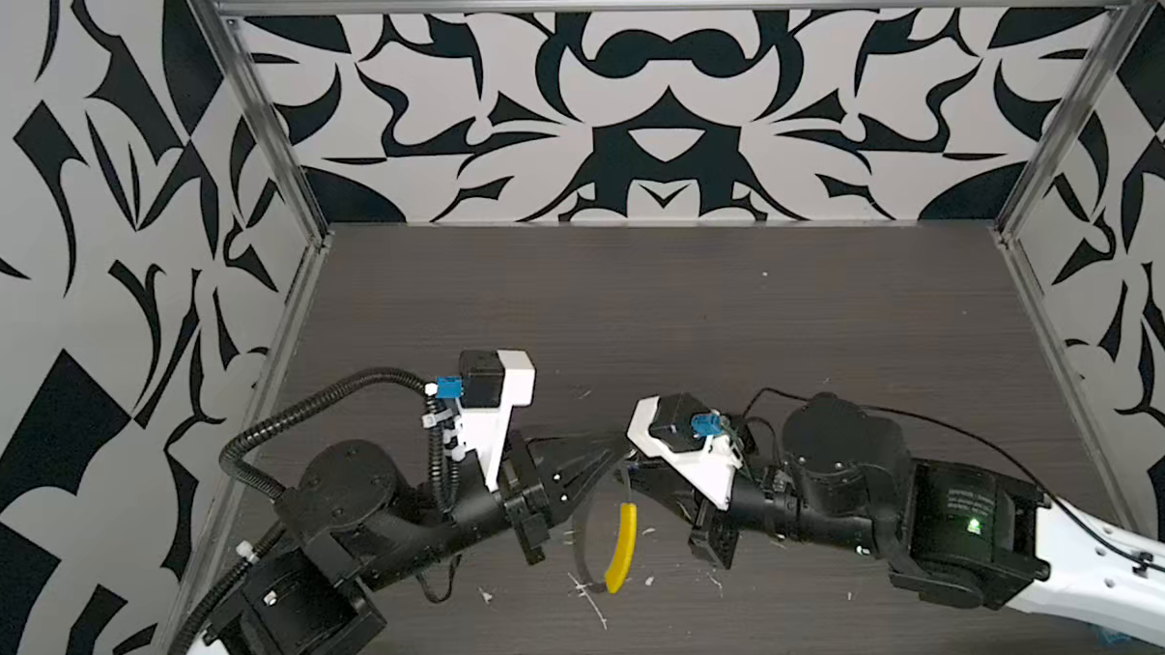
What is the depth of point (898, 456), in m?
0.444
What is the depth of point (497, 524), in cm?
49.3
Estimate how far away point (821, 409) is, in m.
0.457
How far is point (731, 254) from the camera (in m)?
1.231
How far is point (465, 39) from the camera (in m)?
1.011
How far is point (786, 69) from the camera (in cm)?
106.1
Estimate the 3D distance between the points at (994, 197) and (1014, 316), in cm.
22.1
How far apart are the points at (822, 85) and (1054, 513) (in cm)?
77.6
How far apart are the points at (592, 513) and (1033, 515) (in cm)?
32.1
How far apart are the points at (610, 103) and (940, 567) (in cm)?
82.8
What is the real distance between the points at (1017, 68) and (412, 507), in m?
1.014
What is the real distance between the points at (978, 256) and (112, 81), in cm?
123.1
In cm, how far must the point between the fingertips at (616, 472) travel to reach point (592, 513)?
4.3
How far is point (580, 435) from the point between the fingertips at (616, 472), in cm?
7.2
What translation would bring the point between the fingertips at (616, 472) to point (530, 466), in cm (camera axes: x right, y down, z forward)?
-5.8, -2.4, -8.4
